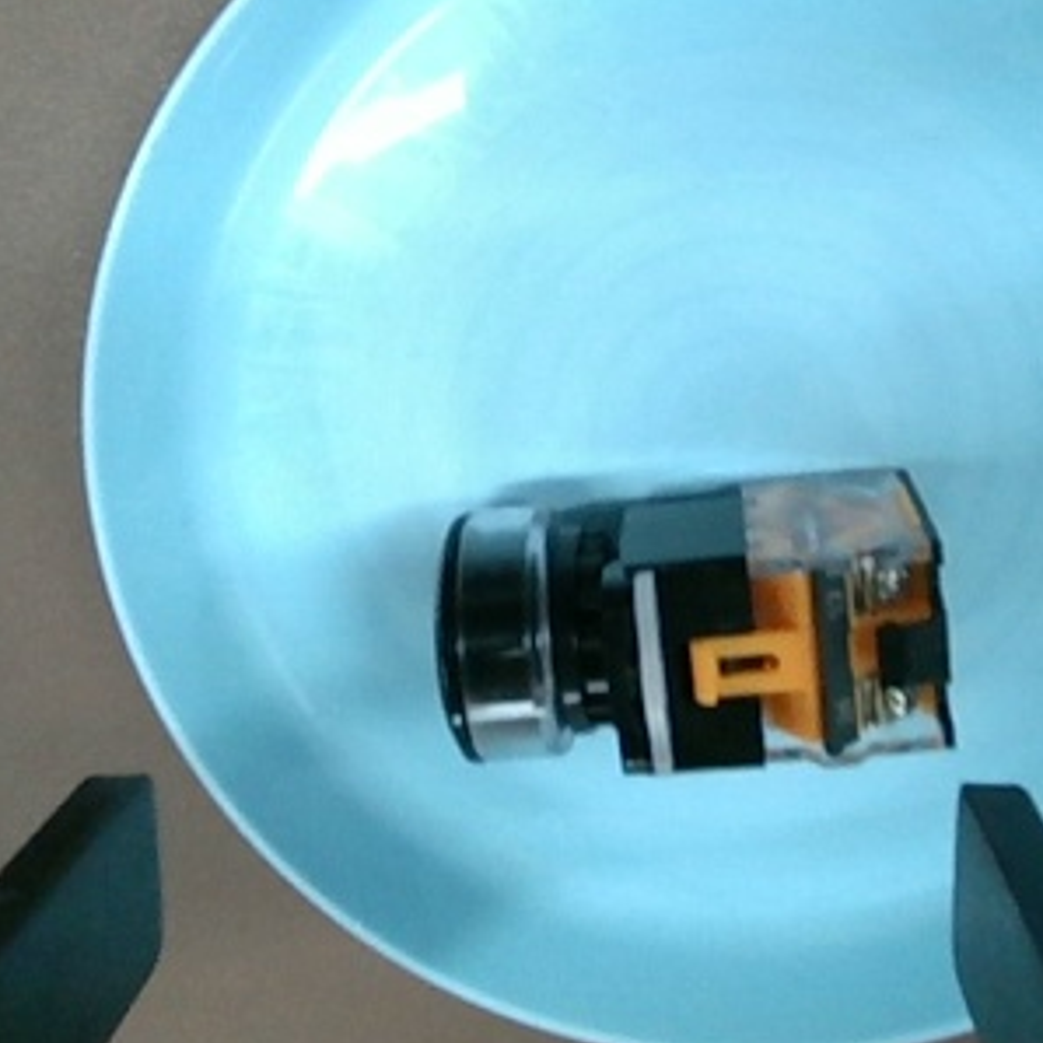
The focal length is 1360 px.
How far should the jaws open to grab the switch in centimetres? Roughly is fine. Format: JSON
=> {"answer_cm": 4}
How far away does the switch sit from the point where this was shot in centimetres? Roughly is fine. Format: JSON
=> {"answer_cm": 17}
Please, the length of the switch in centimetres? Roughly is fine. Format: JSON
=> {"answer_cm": 7}
